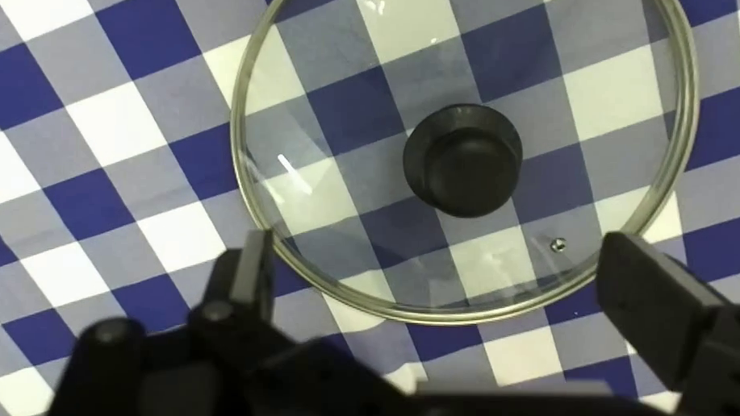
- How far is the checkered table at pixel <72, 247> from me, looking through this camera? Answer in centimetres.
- 37.9 cm.
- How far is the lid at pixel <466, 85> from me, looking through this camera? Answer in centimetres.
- 31.4 cm.
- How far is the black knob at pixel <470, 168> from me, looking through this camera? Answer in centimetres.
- 27.4 cm.
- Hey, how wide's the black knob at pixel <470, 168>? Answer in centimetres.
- I'd estimate 5.5 cm.
